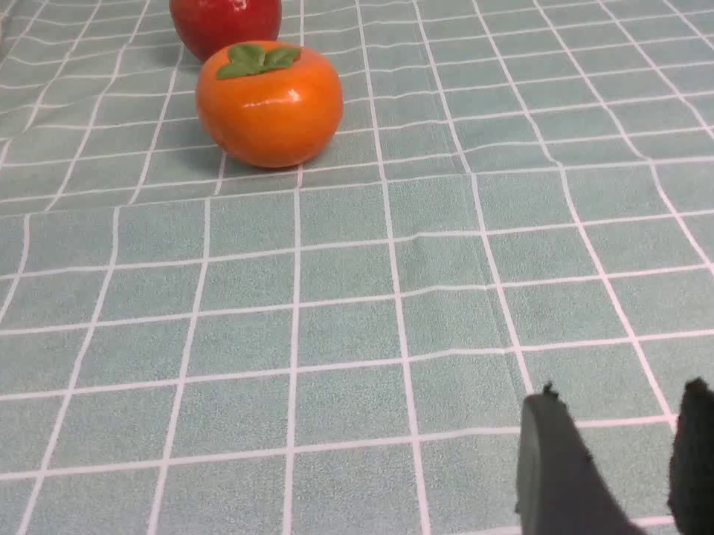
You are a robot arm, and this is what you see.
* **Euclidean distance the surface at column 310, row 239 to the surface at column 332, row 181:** 0.056 metres
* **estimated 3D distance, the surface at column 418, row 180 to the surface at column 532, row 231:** 0.074 metres
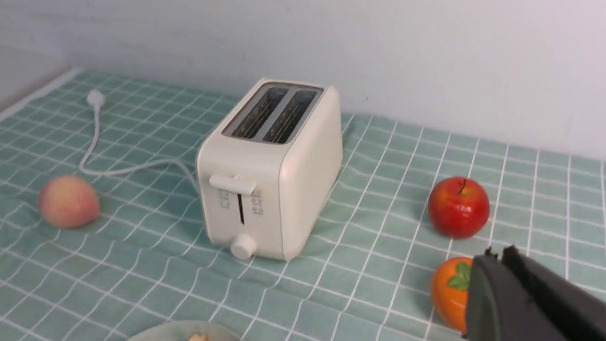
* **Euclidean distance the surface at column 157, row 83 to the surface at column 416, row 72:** 0.552 metres
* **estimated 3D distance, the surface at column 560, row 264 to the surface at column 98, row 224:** 0.634 metres
